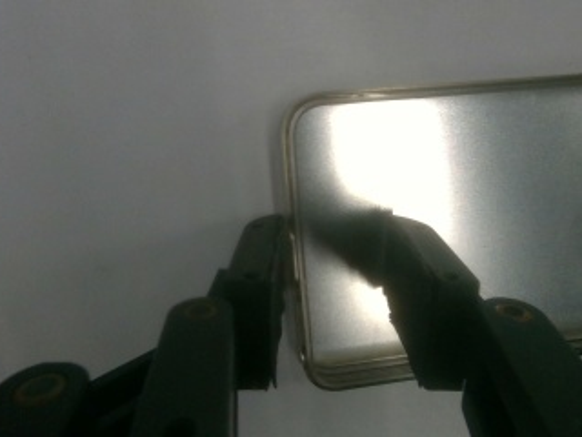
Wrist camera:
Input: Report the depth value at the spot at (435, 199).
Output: Roughly 11.2 centimeters.
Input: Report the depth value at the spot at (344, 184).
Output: Roughly 10.9 centimeters.
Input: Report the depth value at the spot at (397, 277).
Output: Roughly 8.8 centimeters.
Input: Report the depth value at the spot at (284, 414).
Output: Roughly 12.6 centimeters.
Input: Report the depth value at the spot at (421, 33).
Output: Roughly 10.0 centimeters.
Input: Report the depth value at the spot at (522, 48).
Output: Roughly 10.3 centimeters.
